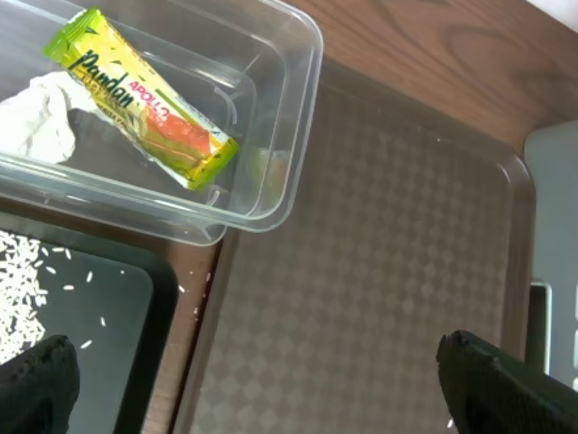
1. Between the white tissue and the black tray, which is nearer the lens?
The closer one is the white tissue.
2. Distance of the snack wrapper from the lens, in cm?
29.7 cm.
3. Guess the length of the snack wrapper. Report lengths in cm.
Roughly 13.3 cm.
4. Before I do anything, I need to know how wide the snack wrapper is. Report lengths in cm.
About 4.3 cm across.
